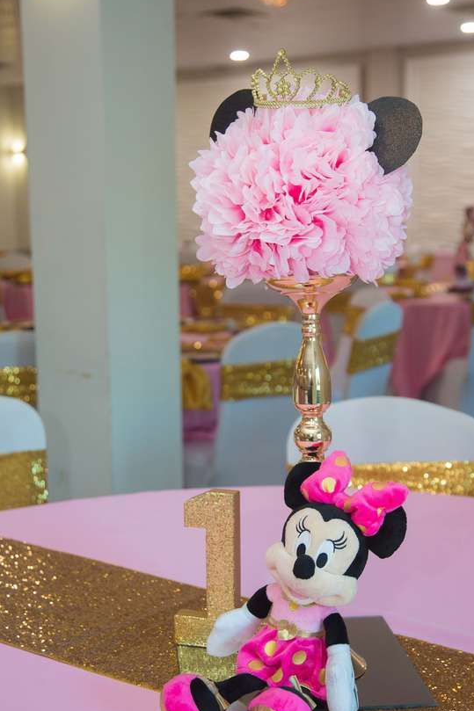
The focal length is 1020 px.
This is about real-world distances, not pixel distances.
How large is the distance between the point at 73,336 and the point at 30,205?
1.39 feet

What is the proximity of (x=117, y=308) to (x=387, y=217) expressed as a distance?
193 centimetres

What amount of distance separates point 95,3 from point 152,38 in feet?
0.71

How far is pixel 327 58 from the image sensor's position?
12.1m

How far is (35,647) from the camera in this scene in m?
1.26

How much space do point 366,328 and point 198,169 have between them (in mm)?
2737

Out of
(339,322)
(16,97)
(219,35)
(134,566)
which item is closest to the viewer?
(134,566)

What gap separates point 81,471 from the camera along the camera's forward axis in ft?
10.1

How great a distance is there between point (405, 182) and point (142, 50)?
1.99m

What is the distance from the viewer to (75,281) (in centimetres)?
299

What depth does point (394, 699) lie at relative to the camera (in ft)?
3.60

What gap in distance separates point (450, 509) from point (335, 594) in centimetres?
88

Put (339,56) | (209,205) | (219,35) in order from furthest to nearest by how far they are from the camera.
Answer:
(339,56)
(219,35)
(209,205)

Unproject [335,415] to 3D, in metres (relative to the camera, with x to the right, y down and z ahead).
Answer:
(0.21, 0.13, 2.16)

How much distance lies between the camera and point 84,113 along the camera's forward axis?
2891mm

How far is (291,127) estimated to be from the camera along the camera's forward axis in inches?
41.4

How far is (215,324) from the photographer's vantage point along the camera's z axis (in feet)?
13.8

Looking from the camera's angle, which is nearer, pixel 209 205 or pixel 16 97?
pixel 209 205

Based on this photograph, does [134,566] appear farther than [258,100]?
Yes

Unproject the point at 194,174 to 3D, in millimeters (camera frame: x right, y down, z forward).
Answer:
(-47, -201, 1133)

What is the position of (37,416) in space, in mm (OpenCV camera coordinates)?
(-428, 130, 2191)

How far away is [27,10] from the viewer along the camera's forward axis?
117 inches

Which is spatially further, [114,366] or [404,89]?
[404,89]
